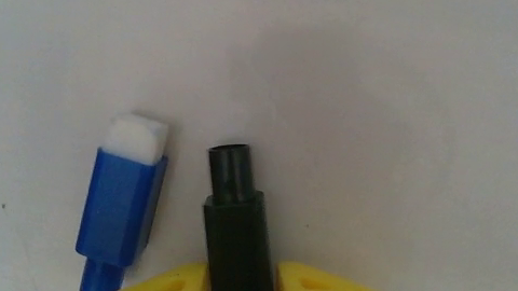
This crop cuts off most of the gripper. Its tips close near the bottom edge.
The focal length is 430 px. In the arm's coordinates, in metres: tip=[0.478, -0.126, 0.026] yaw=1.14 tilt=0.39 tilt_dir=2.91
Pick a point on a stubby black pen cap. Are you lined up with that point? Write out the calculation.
Stubby black pen cap: pixel (237, 240)
Going straight down, the gripper lands at: (242, 284)
Error right in the image: about 0.000 m
Error up in the image: about 0.012 m
Image right, in the arm's axes = (cos(yaw), sin(yaw)) = (cos(1.14), sin(1.14)) = (0.418, 0.909)
Image up, in the arm's axes = (-sin(yaw), cos(yaw)) = (-0.909, 0.418)
Move = error right * image right + error up * image up = 0.000 * (0.418, 0.909) + 0.012 * (-0.909, 0.418) = (-0.011, 0.005) m
Goal = tip + move = (0.478, -0.126) + (-0.011, 0.005) = (0.467, -0.121) m
Length of the move = sqrt((-0.011)^2 + 0.005^2) = 0.012 m
Lined up (within 0.02 m)? 0.012 < 0.02, so yes
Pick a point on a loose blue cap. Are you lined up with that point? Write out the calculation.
Loose blue cap: pixel (120, 203)
Going straight down, the gripper lands at: (242, 284)
Error right in the image: about -0.024 m
Error up in the image: about 0.020 m
Image right, in the arm's axes = (cos(yaw), sin(yaw)) = (cos(1.14), sin(1.14)) = (0.418, 0.909)
Image up, in the arm's axes = (-sin(yaw), cos(yaw)) = (-0.909, 0.418)
Move = error right * image right + error up * image up = -0.024 * (0.418, 0.909) + 0.020 * (-0.909, 0.418) = (-0.028, -0.013) m
Goal = tip + move = (0.478, -0.126) + (-0.028, -0.013) = (0.450, -0.139) m
Length of the move = sqrt((-0.028)^2 + (-0.013)^2) = 0.031 m
Lined up (within 0.02 m)? 0.031 >= 0.02, so no
